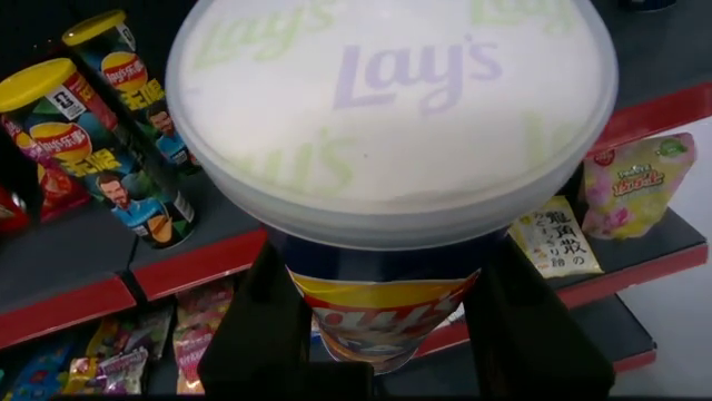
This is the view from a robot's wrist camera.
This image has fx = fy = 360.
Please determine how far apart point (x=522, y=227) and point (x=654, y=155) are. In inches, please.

about 9.9 in

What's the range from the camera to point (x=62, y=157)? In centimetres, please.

about 32.3 cm

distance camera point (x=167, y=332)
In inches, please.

about 33.5 in

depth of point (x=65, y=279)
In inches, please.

about 17.2 in

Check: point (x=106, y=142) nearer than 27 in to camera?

yes

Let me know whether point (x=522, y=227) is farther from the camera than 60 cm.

yes

